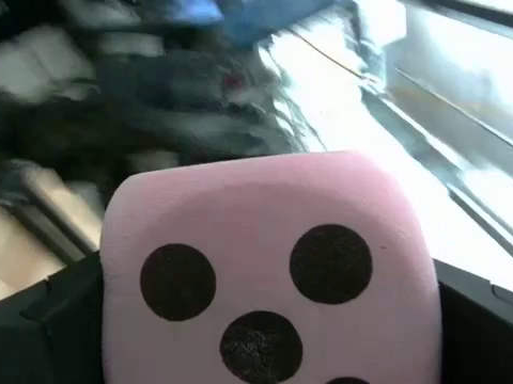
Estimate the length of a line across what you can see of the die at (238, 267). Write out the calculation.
True span ≈ 7.4 cm
Edges: (103, 267), (433, 267)
Span in the image = 433 - 103 = 330 px
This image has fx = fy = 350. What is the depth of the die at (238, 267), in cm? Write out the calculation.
Depth = focal length · true span / span in the image = 350 · 7.4 / 330 = 7.8 cm
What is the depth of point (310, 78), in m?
3.93
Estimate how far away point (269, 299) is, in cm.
7.5
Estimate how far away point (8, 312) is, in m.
0.06
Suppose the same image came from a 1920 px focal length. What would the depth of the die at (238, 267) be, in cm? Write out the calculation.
Depth = focal length · true span / span in the image = 1920 · 7.4 / 330 = 43.1 cm
